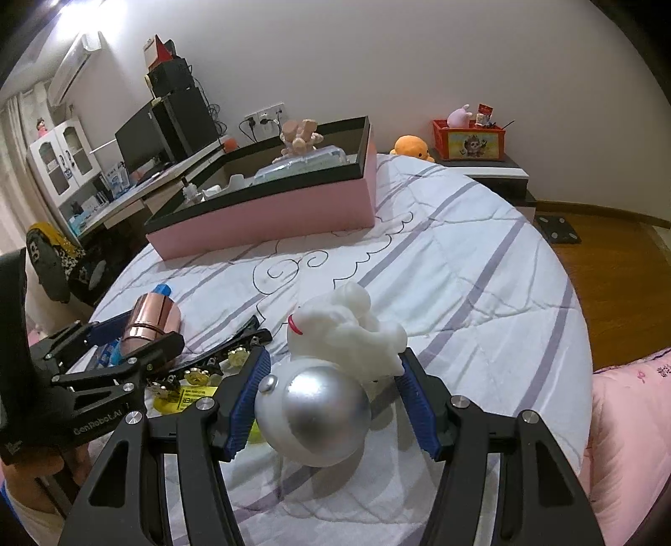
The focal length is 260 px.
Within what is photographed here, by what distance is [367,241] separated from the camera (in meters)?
0.200

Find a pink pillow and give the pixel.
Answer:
(629,420)

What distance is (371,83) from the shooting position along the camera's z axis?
3.061 feet

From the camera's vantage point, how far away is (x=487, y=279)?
0.141 meters

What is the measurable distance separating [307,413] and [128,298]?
0.303m

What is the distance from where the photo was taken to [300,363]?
90mm

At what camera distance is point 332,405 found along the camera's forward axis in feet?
0.261

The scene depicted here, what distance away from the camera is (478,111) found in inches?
35.49

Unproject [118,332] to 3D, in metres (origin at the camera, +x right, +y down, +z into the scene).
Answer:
(-0.182, 0.038, 0.165)

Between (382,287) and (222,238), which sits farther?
(222,238)

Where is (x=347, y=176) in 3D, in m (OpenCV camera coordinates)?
(0.013, -0.086, 0.186)

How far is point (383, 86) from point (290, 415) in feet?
4.394

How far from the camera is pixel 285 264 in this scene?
0.207 meters

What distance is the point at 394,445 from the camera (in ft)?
0.310

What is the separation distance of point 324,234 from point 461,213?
0.395 feet

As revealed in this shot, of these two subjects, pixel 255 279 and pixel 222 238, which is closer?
pixel 255 279

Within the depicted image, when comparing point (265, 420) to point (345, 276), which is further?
point (345, 276)

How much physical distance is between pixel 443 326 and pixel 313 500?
4.27 inches
